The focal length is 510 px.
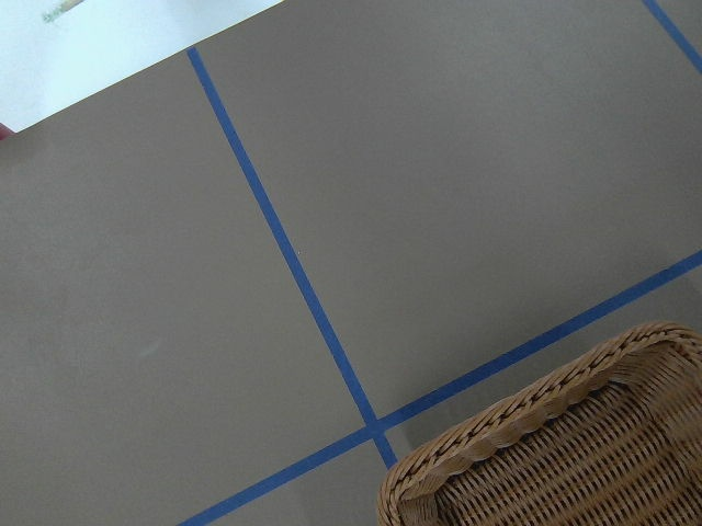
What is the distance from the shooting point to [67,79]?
2.057 ft

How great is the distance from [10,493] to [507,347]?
0.426 metres

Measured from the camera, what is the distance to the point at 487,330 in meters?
0.415

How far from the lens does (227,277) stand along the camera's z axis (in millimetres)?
447

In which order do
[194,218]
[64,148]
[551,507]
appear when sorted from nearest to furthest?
1. [551,507]
2. [194,218]
3. [64,148]

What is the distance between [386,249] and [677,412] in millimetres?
243

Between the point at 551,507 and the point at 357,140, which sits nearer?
the point at 551,507

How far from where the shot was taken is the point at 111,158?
48.5cm

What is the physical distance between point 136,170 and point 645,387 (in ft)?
1.521

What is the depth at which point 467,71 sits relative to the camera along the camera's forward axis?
47.2 cm

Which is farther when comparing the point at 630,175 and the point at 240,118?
the point at 240,118

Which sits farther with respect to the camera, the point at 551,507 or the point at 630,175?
the point at 630,175

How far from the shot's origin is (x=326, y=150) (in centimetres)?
46.6

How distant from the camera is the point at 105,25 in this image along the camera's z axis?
642mm

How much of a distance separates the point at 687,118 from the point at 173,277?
0.471 metres

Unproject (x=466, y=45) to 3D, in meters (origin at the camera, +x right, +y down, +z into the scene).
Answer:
(0.109, -0.207, 0.478)

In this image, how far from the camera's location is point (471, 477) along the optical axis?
0.368m

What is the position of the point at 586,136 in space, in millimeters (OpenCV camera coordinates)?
(206, -113, 446)

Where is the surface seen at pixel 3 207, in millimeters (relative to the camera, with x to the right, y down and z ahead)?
(-331, -55, 484)

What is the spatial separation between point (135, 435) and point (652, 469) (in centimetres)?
39.5

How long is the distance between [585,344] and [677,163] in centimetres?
17.8

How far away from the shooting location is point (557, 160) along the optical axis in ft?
1.455

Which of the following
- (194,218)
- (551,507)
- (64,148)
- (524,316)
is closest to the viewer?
(551,507)
